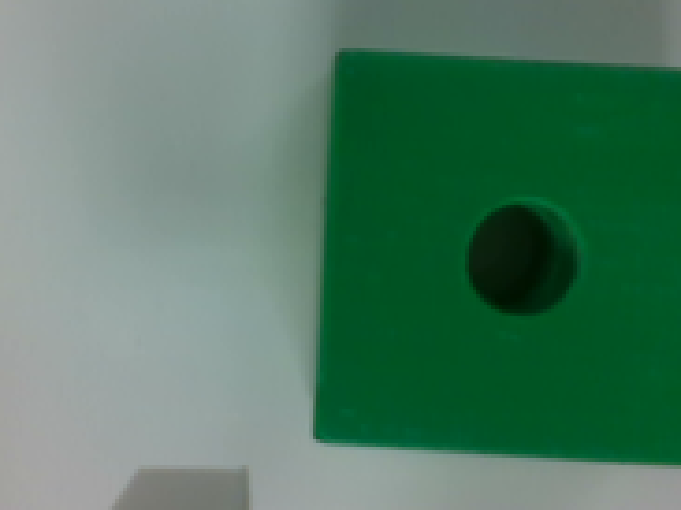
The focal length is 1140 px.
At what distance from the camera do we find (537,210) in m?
0.18

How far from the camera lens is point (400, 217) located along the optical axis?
171mm

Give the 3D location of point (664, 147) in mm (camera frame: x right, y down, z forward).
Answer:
(48, -16, 172)

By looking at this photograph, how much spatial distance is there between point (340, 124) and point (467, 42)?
40 mm

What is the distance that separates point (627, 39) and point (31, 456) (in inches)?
5.00

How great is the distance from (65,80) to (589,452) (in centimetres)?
10.6

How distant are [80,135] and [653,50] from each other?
3.98 inches

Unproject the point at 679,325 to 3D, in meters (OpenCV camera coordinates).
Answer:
(0.050, 0.010, 0.174)

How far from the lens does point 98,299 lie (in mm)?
200

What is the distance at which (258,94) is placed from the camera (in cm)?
19.8

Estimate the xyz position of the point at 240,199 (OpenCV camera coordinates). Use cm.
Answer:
(-1.8, -1.0, 19.9)

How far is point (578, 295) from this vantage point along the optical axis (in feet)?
0.57

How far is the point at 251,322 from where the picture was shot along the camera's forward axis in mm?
202

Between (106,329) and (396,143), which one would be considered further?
(106,329)

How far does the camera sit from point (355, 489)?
0.674 feet

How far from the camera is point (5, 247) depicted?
0.652 ft

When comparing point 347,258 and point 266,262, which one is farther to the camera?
point 266,262

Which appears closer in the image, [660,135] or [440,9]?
[660,135]

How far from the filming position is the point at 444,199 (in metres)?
0.17

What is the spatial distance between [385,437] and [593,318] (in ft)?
0.12

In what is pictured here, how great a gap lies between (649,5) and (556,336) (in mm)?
65
